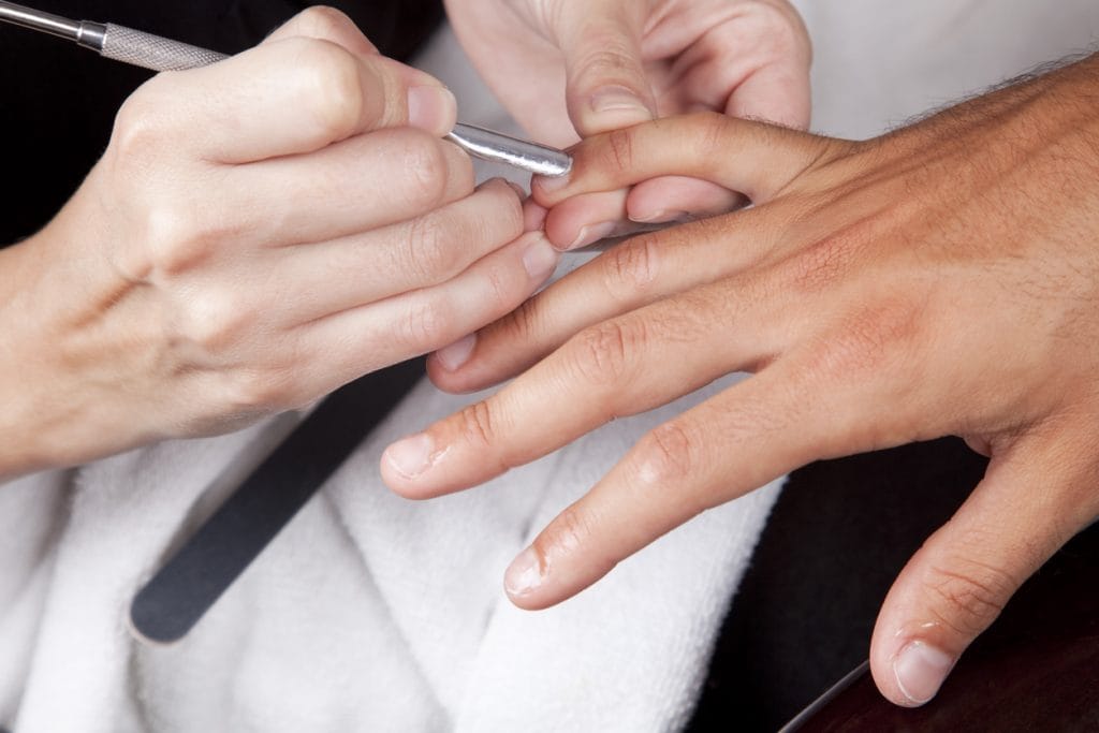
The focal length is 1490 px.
the textured metal handle measured width ... 7mm
the black nail file range from camera ... 393mm
